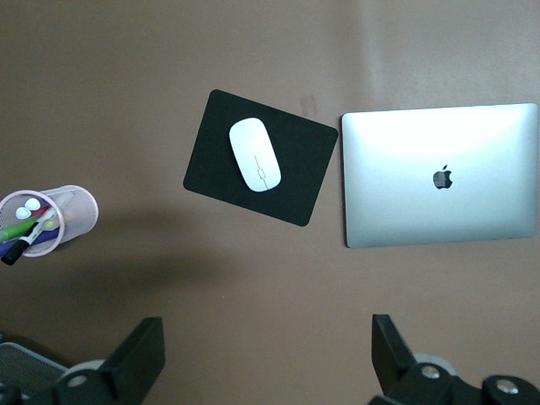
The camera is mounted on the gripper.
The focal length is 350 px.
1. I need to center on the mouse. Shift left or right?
left
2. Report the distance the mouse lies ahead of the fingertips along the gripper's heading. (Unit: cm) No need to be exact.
around 37 centimeters
